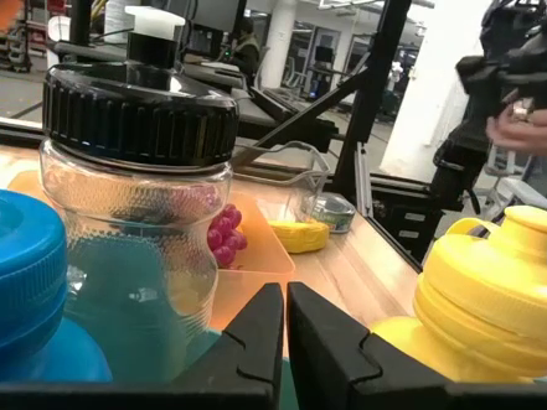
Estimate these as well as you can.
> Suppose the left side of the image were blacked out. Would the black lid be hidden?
Yes.
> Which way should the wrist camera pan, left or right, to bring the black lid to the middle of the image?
Left.
